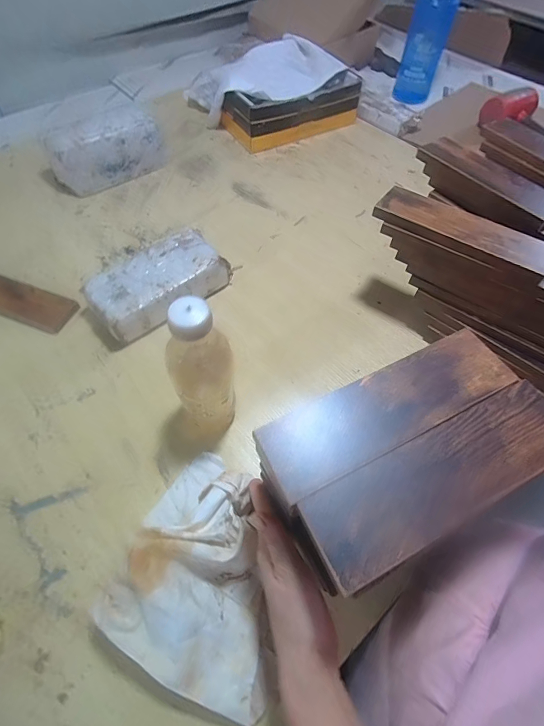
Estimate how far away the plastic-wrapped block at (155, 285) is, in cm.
56.8
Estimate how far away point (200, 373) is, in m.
0.371
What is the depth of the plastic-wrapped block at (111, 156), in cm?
73.2
